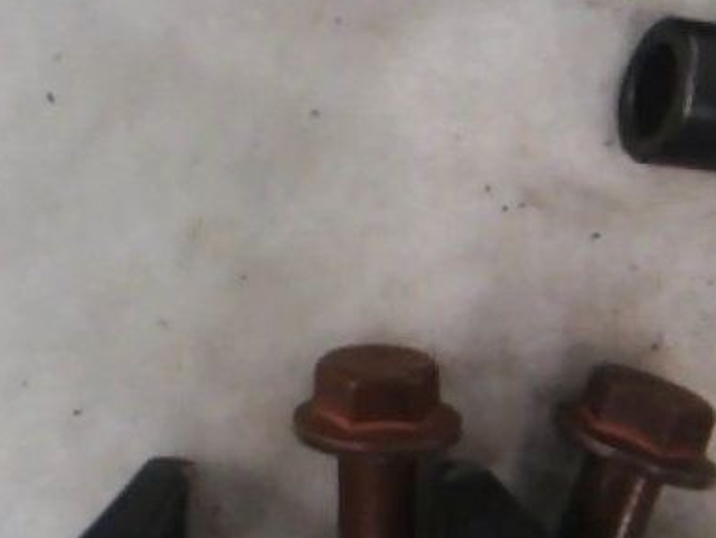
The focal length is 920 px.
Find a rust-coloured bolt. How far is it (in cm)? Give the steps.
Position in the image: (642, 425)
Opposite edges: (562, 529), (687, 389)
Size in the image = √((687 - 562)² + (529 - 389)²) = 188 px
Actual size ≈ 2.4 cm
Distance from the camera = focal length × actual size / size in the image = 920 × 2.4 / 188 = 11.7 cm
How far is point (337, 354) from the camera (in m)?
0.116
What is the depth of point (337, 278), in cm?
12.0
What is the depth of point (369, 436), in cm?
10.6
